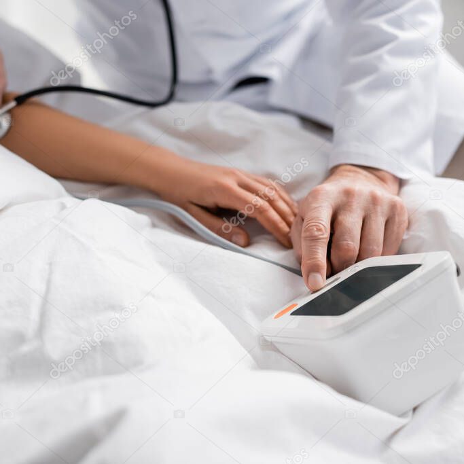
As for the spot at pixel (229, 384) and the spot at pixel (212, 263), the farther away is the spot at pixel (212, 263).
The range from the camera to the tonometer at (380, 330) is 66 cm.
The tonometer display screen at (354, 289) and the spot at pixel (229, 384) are 14 cm apart.
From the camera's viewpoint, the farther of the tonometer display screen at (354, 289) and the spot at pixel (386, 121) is the spot at pixel (386, 121).
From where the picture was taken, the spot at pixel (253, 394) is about 64 cm away.
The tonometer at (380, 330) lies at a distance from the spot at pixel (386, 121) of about 36 cm.
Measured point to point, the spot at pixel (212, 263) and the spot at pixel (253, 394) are 17 cm apart.
